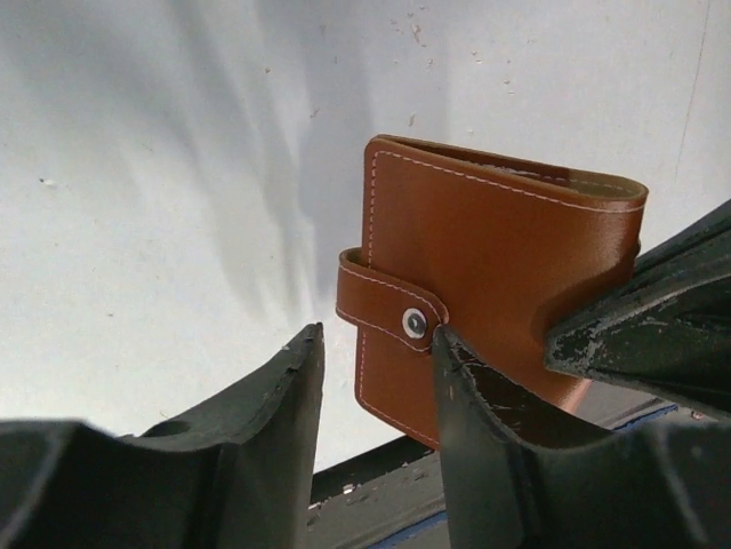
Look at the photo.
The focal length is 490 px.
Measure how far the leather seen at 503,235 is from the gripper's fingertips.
Approximately 50 mm.
